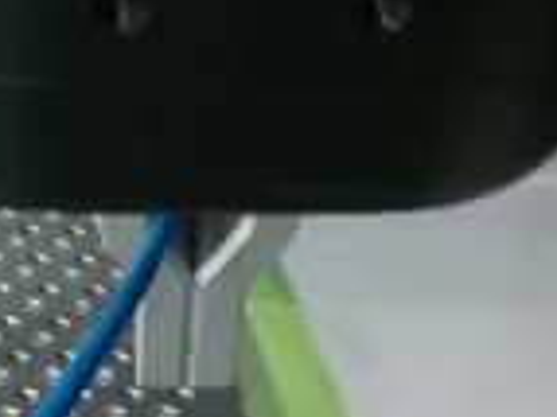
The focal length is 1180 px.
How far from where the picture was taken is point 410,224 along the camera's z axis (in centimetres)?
59.7

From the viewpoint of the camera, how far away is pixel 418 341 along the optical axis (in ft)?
1.695

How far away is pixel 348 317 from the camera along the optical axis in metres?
0.515

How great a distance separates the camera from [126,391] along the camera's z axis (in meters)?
0.432

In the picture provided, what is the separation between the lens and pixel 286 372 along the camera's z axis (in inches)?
18.45

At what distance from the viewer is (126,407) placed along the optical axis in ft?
1.390

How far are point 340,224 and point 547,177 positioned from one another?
160 millimetres

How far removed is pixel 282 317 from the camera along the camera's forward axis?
0.497 metres

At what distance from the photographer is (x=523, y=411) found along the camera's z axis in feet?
1.631

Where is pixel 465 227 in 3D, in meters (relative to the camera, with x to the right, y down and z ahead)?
(0.092, 0.010, 0.614)

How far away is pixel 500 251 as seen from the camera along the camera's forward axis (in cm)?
60.4

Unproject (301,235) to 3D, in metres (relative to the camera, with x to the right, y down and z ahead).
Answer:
(0.011, 0.013, 0.557)

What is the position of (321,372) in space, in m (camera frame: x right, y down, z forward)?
(0.017, 0.065, 0.476)
